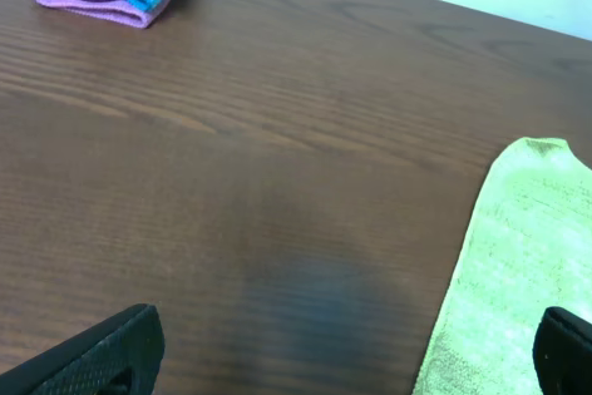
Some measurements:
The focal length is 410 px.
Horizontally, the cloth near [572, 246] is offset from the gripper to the right.
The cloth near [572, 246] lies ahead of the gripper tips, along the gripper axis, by 19 cm.
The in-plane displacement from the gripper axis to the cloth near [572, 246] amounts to 18 cm right and 11 cm down.
